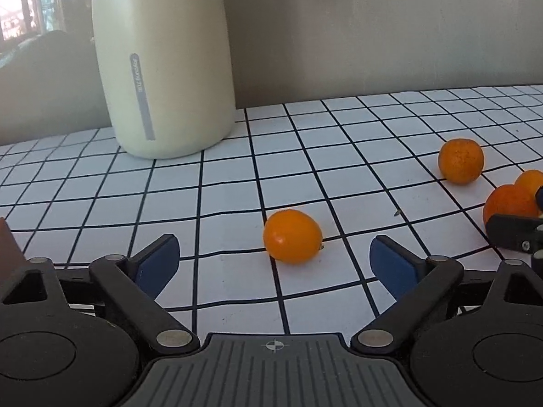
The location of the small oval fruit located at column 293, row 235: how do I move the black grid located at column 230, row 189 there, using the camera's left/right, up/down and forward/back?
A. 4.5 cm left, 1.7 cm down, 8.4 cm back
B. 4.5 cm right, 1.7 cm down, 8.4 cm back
B
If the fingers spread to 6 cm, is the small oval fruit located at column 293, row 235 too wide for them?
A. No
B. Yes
A
